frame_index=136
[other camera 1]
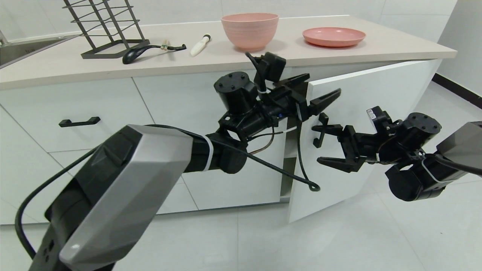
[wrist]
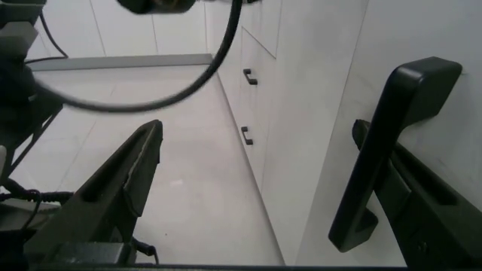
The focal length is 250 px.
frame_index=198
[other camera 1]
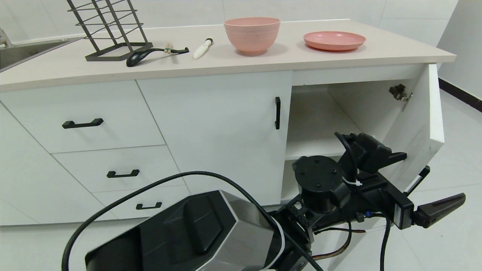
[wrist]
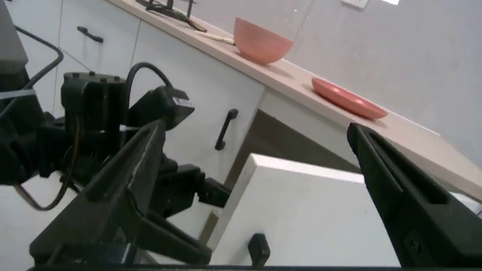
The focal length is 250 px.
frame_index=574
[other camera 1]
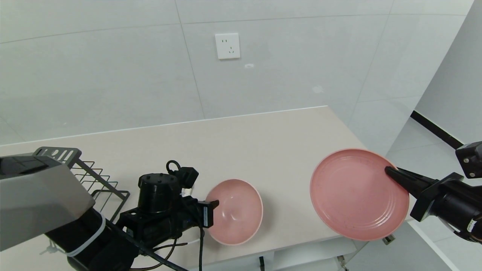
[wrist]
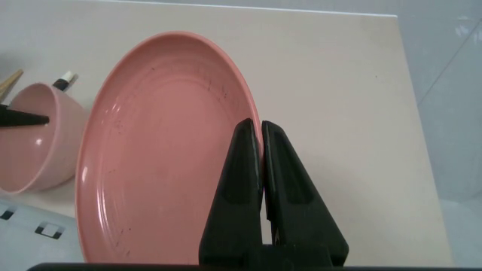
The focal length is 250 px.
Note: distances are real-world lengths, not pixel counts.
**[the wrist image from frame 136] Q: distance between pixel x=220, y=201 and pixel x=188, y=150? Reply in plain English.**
Approximately 33.8 centimeters.

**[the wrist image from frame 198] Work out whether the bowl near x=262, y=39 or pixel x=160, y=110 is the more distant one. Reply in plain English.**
The bowl near x=262, y=39, it's more distant.

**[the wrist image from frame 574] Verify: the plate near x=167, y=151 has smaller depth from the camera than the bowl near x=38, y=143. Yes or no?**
yes

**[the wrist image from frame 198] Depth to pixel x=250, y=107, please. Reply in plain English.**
It's about 52.2 centimeters away.

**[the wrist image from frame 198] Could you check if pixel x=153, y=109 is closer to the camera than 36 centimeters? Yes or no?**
yes

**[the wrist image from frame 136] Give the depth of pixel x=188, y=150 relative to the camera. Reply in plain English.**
Estimated at 115.3 centimeters.

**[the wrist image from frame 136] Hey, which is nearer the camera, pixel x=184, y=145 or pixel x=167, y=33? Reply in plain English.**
It looks like pixel x=184, y=145 is nearer.

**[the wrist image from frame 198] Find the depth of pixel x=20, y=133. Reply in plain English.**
I'd say 25.0 centimeters.

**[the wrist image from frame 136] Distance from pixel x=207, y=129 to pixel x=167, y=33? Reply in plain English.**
Around 104.6 centimeters.

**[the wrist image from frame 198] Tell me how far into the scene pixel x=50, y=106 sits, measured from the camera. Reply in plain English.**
Roughly 97.2 centimeters from the viewpoint.

